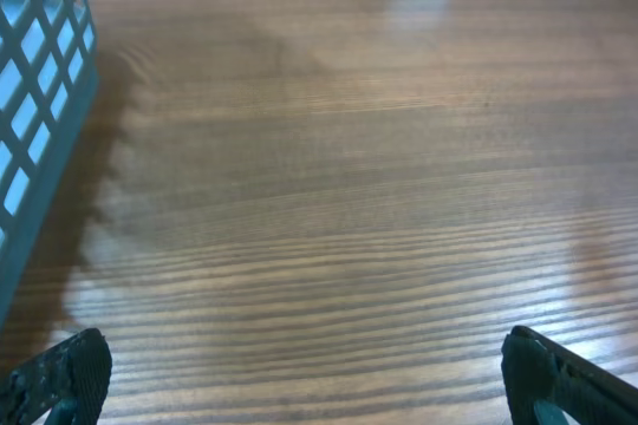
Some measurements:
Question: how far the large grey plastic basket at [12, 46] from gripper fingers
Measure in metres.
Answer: Close to 0.215 metres.

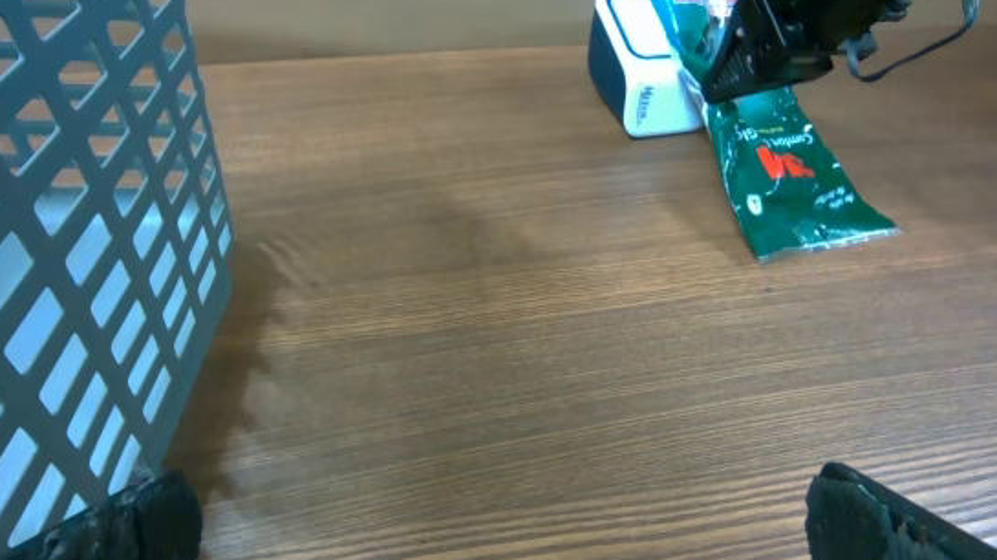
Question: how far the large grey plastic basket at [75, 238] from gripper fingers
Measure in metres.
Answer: Close to 0.177 metres.

